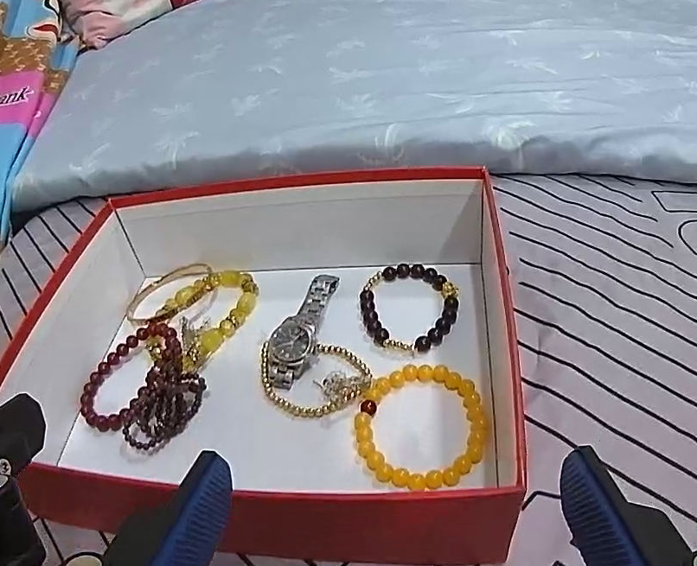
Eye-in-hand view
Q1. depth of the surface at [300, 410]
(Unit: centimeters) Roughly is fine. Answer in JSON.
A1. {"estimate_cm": 25}

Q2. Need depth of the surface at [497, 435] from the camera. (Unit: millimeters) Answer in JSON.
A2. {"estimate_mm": 215}

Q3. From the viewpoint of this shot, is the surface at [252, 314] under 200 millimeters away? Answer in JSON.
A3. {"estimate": false}

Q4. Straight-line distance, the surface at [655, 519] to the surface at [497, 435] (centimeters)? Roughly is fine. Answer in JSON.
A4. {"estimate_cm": 14}

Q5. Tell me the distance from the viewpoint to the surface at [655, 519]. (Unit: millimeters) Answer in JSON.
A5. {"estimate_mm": 78}

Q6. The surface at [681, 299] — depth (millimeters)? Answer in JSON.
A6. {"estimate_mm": 264}

